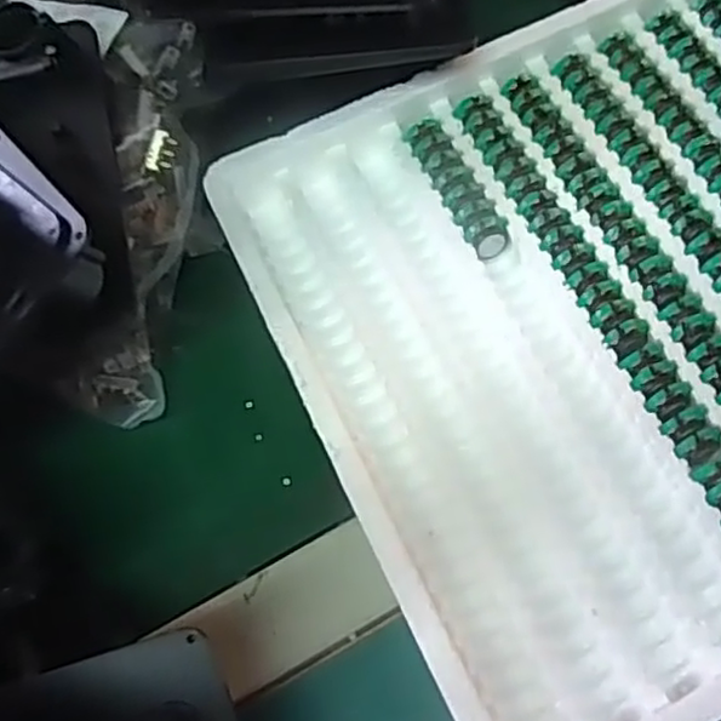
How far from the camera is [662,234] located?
11.67 inches

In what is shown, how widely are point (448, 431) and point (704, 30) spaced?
8.84 inches

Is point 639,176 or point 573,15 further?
point 573,15

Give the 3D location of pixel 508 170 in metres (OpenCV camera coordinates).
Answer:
(0.066, -0.081, 0.327)

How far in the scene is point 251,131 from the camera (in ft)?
1.315

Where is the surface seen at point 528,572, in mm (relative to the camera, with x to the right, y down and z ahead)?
(61, 77, 263)

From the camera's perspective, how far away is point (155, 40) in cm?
35.7

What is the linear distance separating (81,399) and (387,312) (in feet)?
0.418

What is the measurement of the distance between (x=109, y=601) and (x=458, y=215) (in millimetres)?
200

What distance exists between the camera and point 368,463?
28.2 cm

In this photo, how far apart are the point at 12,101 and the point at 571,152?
21.7 centimetres

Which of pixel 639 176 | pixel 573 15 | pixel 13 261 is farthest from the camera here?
pixel 573 15

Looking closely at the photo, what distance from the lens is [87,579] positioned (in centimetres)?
29.9

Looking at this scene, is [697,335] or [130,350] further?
[130,350]

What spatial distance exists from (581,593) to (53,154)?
25.3 centimetres

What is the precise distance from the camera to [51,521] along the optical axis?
1.019ft

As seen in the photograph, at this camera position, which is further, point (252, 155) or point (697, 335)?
point (252, 155)

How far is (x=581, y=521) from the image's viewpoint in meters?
0.265

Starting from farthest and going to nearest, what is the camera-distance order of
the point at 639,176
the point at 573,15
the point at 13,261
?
the point at 573,15, the point at 639,176, the point at 13,261

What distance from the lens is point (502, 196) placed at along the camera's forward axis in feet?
1.053

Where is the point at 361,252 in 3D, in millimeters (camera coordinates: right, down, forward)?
(4, -46, 340)

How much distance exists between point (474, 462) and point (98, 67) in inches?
8.41

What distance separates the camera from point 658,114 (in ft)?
1.059
